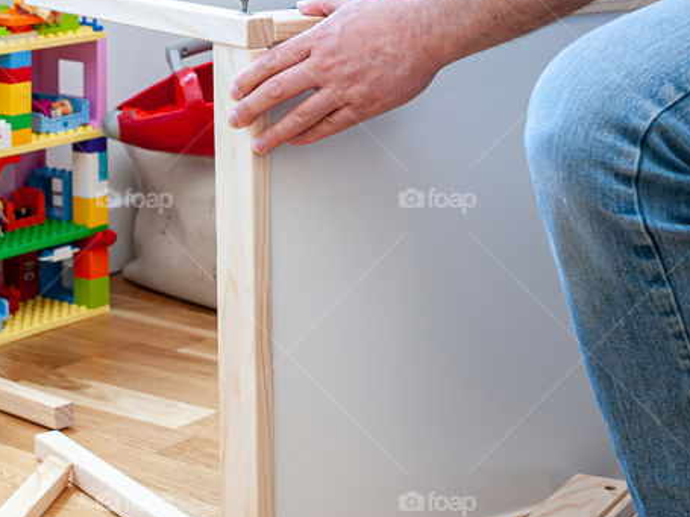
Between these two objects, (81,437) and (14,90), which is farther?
(14,90)

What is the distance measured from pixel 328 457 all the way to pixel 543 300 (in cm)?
27

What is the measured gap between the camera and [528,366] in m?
1.36

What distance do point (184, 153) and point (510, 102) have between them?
0.83 meters

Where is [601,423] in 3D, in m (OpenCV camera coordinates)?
(0.25, 0.16, 1.45)

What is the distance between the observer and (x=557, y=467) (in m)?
1.41

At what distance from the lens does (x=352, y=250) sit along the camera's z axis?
4.04ft

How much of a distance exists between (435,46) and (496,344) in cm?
39

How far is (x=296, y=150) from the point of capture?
1177mm

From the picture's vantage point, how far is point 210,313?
211cm

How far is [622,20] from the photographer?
0.93 metres

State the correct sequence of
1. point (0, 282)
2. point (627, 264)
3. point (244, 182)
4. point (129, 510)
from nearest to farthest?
point (627, 264) < point (244, 182) < point (129, 510) < point (0, 282)

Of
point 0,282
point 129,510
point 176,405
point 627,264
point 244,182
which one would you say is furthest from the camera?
point 0,282

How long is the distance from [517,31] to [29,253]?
4.00ft

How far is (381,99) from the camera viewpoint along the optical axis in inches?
42.4

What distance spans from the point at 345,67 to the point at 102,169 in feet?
3.43

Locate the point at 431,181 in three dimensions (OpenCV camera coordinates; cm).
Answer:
(7, -7, 127)

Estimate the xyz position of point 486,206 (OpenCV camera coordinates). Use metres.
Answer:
(0.13, -0.05, 1.32)

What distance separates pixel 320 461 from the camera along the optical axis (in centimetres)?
124

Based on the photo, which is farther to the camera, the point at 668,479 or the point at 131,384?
the point at 131,384

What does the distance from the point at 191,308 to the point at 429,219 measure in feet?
2.99

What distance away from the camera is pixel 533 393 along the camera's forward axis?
1374 mm
